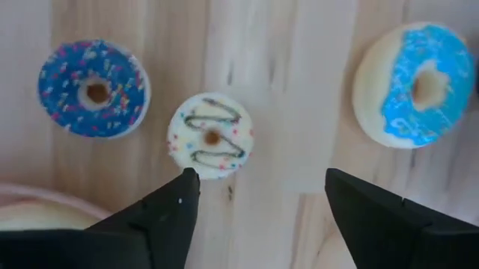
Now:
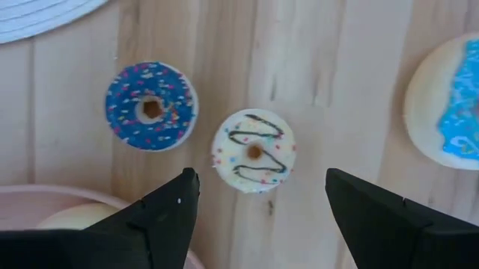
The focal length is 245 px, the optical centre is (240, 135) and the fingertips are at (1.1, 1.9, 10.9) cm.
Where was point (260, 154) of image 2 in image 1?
[218, 139]
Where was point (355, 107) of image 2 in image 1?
[308, 92]
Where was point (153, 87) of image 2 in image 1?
[97, 68]
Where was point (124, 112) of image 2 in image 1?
[64, 95]
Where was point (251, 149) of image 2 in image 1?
[208, 134]
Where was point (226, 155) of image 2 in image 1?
[182, 141]
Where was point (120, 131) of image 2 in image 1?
[59, 117]
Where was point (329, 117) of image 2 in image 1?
[285, 102]
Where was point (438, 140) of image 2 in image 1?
[380, 122]
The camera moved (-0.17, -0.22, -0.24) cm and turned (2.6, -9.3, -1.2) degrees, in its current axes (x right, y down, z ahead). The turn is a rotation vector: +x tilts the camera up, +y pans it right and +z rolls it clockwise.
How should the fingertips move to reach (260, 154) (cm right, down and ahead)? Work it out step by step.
Same point in image 1: (218, 139)
Lens distortion: small
With the camera's turn undone = (218, 139) rotated by (-2.6, 9.3, 1.2) degrees = (258, 150)
Parallax in y = 150 - 154 = -4 px, too small to triangulate
Depth ≈ 13.8 cm
Right of the camera = (x - centre x) * depth / focal length = (260 - 240) * 13.8 / 245 = 1.1 cm
Down from the camera = (y - centre y) * depth / focal length = (154 - 135) * 13.8 / 245 = 1.1 cm
Offset = (right, down, depth) - fingertips = (1.1, 1.1, 13.8) - (1.1, 1.9, 10.9) = (0.0, -0.8, 2.9) cm
If I closed now, would that point be between the fingertips? no
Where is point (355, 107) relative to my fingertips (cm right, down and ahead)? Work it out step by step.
Same point in image 1: (308, 92)
Lens distortion: small
With the camera's turn undone = (308, 92) rotated by (-2.6, 9.3, 1.2) degrees = (353, 103)
Parallax in y = 103 - 107 = -4 px, too small to triangulate
Depth ≈ 15.6 cm
Right of the camera = (x - centre x) * depth / focal length = (355 - 240) * 15.6 / 245 = 7.3 cm
Down from the camera = (y - centre y) * depth / focal length = (107 - 135) * 15.6 / 245 = -1.8 cm
Offset = (right, down, depth) - fingertips = (7.3, -1.8, 15.6) - (1.1, 1.9, 10.9) = (6.2, -3.7, 4.7) cm
If I closed now, would that point be between the fingertips? no
